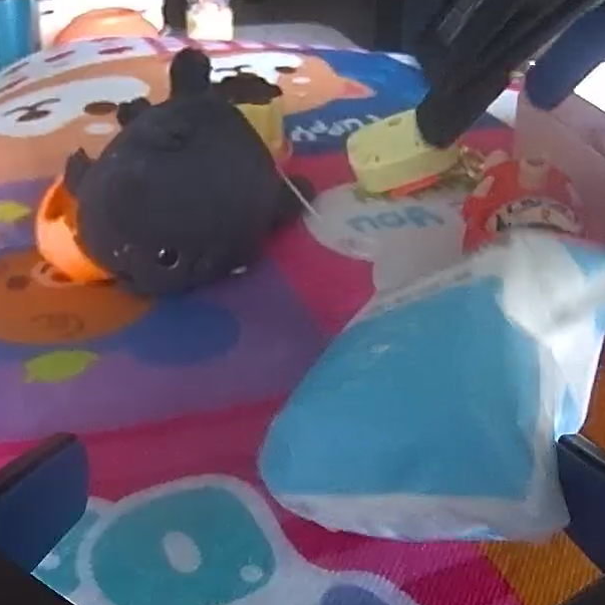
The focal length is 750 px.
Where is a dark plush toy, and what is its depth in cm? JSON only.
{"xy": [186, 197], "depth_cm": 26.3}
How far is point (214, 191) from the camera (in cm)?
26.6
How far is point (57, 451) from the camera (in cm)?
12.0
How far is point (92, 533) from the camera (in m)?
0.18
